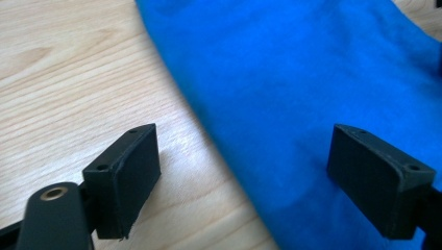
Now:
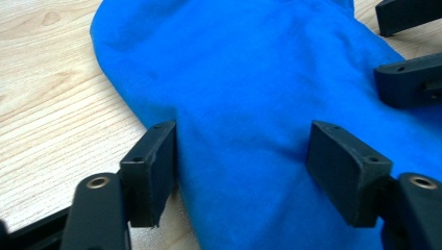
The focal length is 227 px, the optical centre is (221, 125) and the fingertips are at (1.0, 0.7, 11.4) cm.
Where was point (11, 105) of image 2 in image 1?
[60, 57]
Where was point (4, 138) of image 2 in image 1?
[58, 86]
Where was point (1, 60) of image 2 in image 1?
[43, 14]
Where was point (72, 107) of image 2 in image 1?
[118, 62]
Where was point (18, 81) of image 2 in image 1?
[63, 35]
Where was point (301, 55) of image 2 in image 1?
[333, 29]
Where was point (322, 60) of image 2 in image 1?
[357, 34]
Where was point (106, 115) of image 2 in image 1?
[151, 71]
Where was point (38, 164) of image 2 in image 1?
[87, 112]
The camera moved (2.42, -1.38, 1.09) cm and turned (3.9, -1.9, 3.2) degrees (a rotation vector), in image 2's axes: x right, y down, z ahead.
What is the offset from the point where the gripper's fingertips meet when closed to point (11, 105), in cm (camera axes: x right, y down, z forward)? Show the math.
Match in image 1: (60, 57)
Lens distortion: small
With the camera's turn undone = (60, 57) rotated by (-3.9, 1.9, -3.2) degrees = (71, 83)
Shift in x = 71 - 11 = 60 px
Pixels from centre = 71 - 221 = -150 px
Depth = (focal length × move right - pixels from centre × move ahead) / shift = (227 × 2.42 - (-150) × 1.09) / 60 = (549.34 - (-163.5)) / 60 = 712.84 / 60 = 11.9 cm
Right of the camera = (x - centre x) × depth / focal length = (11 - 221) × 11.9 / 227 = -11.0 cm
Down from the camera = (y - centre y) × depth / focal length = (105 - 125) × 11.9 / 227 = -1.0 cm
Offset = (right, down, depth) - fingertips = (-11.0, -1.0, 11.9) - (1.0, 0.7, 11.4) = (-12.0, -1.7, 0.5) cm
Between the fingers? no
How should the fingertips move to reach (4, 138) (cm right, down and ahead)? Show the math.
Match in image 1: (58, 86)
Lens distortion: small
With the camera's turn undone = (58, 86) rotated by (-3.9, 1.9, -3.2) degrees = (69, 111)
Shift in x = 69 - 4 = 65 px
Pixels from centre = 69 - 221 = -152 px
Depth = (focal length × move right - pixels from centre × move ahead) / shift = (227 × 2.42 - (-152) × 1.09) / 65 = (549.34 - (-165.68)) / 65 = 715.02 / 65 = 11.0 cm
Right of the camera = (x - centre x) × depth / focal length = (4 - 221) × 11.0 / 227 = -10.5 cm
Down from the camera = (y - centre y) × depth / focal length = (138 - 125) × 11.0 / 227 = 0.6 cm
Offset = (right, down, depth) - fingertips = (-10.5, 0.6, 11.0) - (1.0, 0.7, 11.4) = (-11.5, -0.1, -0.4) cm
Between the fingers? no
